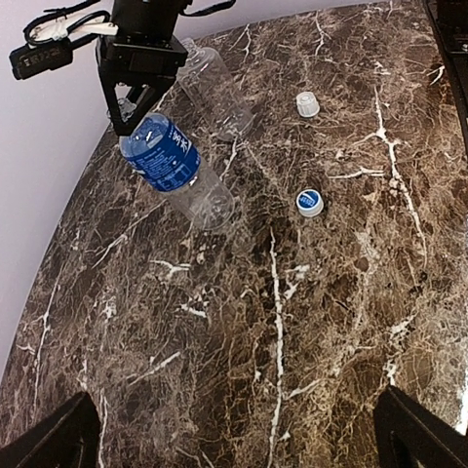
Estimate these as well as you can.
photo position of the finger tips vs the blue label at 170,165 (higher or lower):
lower
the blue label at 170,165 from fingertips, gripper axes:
6.6 cm left, 1.6 cm up and 27.4 cm forward
